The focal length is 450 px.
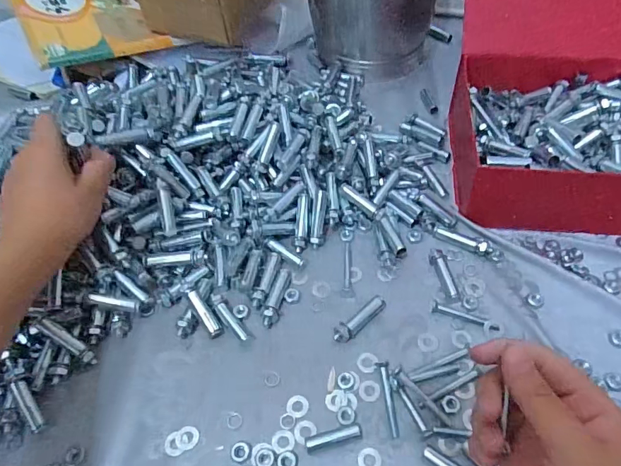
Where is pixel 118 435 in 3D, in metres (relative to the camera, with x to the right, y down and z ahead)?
(-0.138, 0.146, 0.326)

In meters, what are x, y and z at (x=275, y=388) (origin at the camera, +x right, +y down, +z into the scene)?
(-0.027, 0.119, 0.343)

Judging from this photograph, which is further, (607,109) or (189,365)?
(607,109)

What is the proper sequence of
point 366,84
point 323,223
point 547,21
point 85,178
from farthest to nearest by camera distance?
point 366,84, point 547,21, point 323,223, point 85,178

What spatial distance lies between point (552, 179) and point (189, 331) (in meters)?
0.421

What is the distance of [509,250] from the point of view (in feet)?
1.332

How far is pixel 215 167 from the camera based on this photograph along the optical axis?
1.514ft

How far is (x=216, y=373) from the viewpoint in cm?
35.2

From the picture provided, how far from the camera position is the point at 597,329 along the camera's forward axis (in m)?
0.355

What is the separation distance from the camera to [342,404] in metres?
0.332

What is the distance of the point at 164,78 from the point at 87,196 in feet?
0.843

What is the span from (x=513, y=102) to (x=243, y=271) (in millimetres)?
318

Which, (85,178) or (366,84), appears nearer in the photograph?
(85,178)

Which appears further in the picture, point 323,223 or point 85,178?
point 323,223

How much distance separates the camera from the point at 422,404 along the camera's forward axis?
0.324 meters

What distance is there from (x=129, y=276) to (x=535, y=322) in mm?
345

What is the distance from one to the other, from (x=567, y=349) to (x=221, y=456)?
0.900ft

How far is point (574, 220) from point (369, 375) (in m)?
0.330

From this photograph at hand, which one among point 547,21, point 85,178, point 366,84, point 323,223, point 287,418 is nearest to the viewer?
point 287,418

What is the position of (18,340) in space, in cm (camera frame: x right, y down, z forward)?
(-22.7, 8.4, 35.9)

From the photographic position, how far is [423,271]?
0.403 metres

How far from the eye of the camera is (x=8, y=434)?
0.327 meters

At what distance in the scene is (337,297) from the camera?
392 mm
